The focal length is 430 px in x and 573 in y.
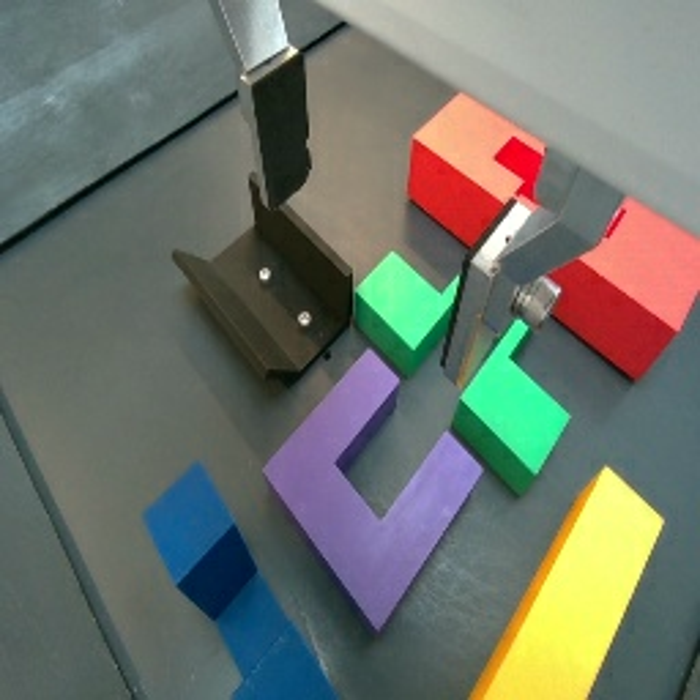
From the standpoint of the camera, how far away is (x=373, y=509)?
28.9cm

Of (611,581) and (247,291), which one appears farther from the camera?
(247,291)

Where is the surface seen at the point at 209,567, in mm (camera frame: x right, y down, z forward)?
(-59, 72, 188)

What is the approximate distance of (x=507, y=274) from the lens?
107 millimetres

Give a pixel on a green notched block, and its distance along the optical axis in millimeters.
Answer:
[414,307], 324 millimeters

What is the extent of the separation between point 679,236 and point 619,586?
213mm

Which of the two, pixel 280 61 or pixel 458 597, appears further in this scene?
pixel 458 597

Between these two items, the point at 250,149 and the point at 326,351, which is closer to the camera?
the point at 326,351

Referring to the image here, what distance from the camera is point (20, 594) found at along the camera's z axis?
23.8cm

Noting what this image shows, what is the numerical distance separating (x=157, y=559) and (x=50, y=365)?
15.9cm

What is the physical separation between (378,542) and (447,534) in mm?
58

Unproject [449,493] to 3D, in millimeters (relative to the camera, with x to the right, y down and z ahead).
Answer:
(66, 67, 263)

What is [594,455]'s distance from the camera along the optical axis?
30.6cm

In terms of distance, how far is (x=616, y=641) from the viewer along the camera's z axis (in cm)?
25.5

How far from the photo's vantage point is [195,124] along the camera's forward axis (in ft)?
1.54

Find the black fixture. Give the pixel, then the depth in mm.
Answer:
(274,288), 362 mm

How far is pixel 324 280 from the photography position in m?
0.34

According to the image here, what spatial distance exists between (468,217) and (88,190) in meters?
0.37

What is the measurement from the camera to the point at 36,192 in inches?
15.54
